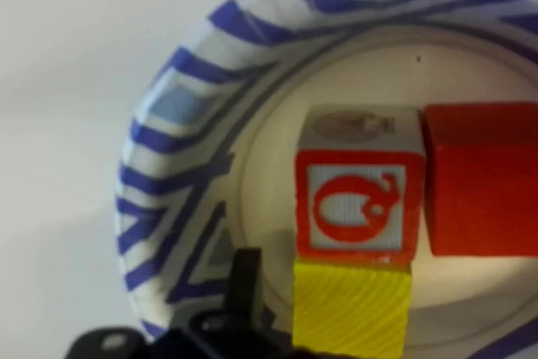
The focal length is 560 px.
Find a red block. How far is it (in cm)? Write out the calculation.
Position in the image: (494, 182)
Edge pixels: (496, 103), (496, 256)
Size in the image = 256 - 103 = 153 px
Real size ≈ 3.9 cm
Distance = focal length × real size / size in the image = 560 × 3.9 / 153 = 14.3 cm
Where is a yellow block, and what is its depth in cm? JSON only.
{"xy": [352, 309], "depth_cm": 14.6}
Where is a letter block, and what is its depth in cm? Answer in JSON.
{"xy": [359, 189], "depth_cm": 13.2}
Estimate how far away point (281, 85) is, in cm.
14.3
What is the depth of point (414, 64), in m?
0.14
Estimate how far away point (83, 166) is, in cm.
16.6
